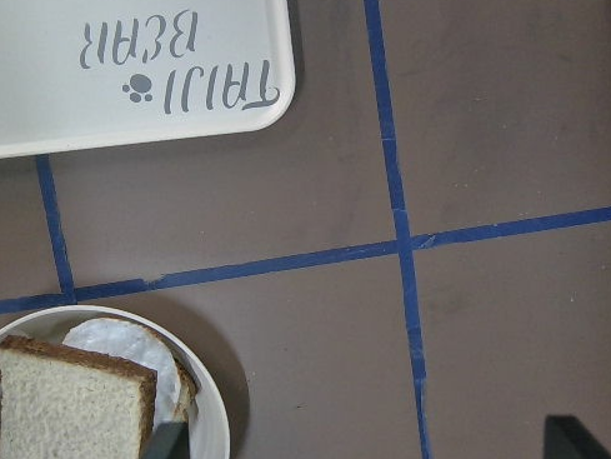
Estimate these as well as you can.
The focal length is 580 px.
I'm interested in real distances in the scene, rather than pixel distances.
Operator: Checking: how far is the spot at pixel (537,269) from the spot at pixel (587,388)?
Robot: 10.0 centimetres
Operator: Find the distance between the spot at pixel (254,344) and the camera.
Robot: 43.0 centimetres
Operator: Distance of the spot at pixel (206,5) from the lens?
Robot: 39.5 centimetres
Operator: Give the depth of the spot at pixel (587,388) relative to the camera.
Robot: 43.2 centimetres
